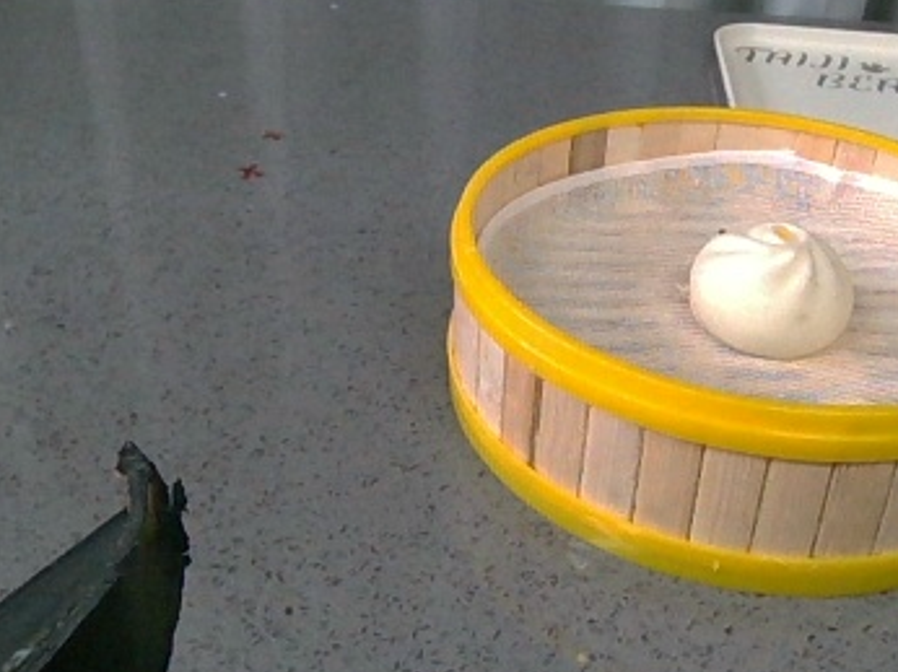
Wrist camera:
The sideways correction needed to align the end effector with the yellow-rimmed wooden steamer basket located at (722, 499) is 4.9 centimetres right.
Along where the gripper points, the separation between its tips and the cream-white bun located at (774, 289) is 22.6 centimetres.
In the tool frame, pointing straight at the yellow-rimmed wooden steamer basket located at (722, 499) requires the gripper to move down.
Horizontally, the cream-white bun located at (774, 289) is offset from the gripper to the right.
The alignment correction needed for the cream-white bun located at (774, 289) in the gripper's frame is 7.9 centimetres right and 9.7 centimetres down.
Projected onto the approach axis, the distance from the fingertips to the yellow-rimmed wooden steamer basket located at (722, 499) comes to 14.4 centimetres.
